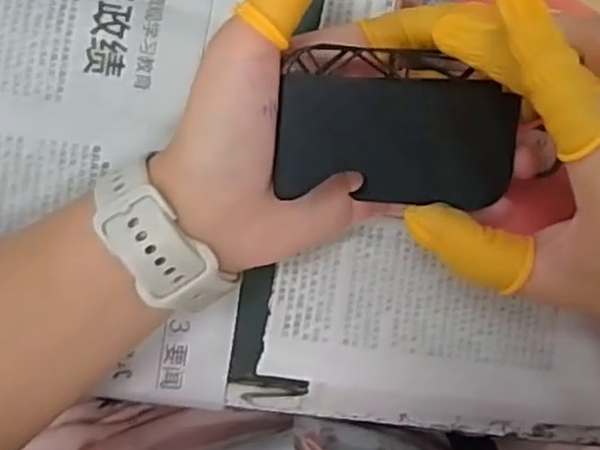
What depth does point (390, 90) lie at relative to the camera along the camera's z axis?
0.24 meters

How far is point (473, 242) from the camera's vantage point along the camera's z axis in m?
0.23

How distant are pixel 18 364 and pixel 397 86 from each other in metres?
0.16

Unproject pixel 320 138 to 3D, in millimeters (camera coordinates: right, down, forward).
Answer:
(8, -31, 239)

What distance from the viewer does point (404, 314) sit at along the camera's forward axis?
294mm

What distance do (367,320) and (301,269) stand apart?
35mm

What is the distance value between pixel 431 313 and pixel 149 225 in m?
0.13

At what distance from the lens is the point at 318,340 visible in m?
0.29

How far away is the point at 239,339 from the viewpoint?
306 millimetres

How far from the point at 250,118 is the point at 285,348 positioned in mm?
105

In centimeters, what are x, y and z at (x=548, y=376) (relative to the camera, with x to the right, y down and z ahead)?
(11.1, 6.6, 29.9)

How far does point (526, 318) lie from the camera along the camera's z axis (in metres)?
0.30

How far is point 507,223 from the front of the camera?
245 mm

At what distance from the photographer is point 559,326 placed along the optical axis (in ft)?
0.98

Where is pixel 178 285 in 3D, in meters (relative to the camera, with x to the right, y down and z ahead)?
(-0.040, 0.019, 0.245)

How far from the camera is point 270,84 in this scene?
227mm

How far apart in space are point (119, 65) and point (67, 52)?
21mm
